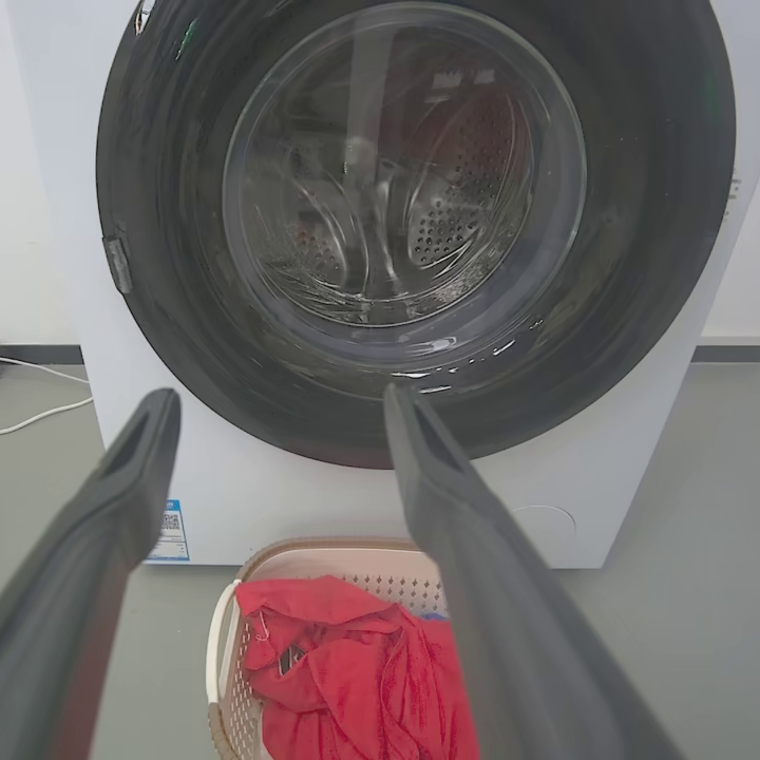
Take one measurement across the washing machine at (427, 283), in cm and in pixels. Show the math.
Real span ≈ 59.6 cm
Edges: (64, 283), (717, 283)
Span in pixels = 717 - 64 = 653 px
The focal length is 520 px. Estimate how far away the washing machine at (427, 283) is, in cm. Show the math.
Depth = focal length · real span / span in pixels = 520 · 59.6 / 653 = 47.5 cm
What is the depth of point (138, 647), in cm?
60.2
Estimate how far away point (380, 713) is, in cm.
44.5
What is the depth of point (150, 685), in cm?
56.4
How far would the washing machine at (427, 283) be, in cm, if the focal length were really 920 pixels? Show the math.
Depth = focal length · real span / span in pixels = 920 · 59.6 / 653 = 84.0 cm
